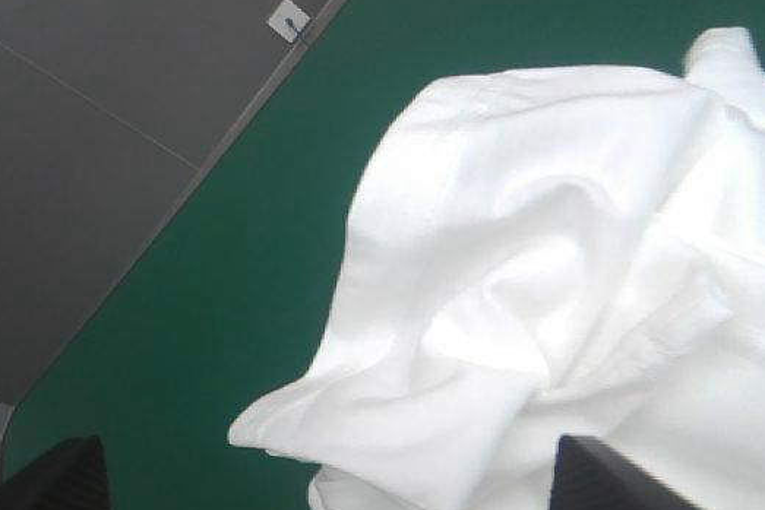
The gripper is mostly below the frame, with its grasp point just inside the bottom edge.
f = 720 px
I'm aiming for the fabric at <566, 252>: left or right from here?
right
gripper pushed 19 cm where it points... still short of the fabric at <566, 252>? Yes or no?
no
